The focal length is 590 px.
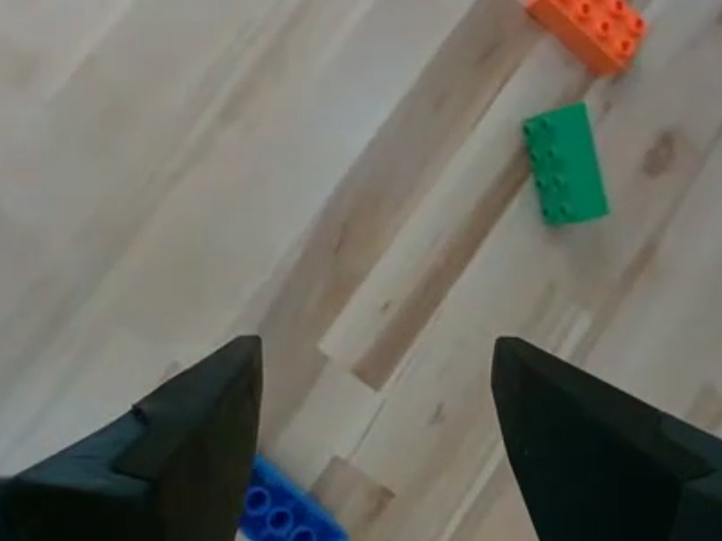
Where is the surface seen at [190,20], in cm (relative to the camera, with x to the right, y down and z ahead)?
(-8.4, -12.4, 28.3)

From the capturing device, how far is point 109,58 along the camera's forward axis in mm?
273

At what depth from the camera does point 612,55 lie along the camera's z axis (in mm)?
335

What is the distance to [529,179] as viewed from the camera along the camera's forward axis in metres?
0.342

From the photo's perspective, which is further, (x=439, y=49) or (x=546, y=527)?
(x=439, y=49)

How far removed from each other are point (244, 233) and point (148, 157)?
59mm

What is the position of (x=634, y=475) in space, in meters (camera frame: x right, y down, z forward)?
(0.031, 0.023, 0.068)

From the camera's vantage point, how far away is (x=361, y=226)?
1.029ft

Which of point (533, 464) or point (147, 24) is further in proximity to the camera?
point (147, 24)

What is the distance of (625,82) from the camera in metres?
0.359

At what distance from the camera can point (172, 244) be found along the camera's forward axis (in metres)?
0.285

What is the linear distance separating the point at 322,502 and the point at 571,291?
18.8 centimetres

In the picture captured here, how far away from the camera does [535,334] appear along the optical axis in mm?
347

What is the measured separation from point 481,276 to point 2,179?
0.249 m

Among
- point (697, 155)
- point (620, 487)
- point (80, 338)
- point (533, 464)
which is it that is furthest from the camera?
point (697, 155)

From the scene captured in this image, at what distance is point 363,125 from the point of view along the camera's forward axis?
0.312 metres

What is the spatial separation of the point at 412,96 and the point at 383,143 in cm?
3.1

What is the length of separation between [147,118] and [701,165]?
1.097ft

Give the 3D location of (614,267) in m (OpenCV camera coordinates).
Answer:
(0.154, -0.002, 0.362)

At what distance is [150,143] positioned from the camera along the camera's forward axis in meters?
0.280

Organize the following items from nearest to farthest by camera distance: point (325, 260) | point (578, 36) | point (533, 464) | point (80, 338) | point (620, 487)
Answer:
point (620, 487)
point (533, 464)
point (80, 338)
point (325, 260)
point (578, 36)

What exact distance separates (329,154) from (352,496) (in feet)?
0.607

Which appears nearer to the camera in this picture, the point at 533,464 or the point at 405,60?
the point at 533,464
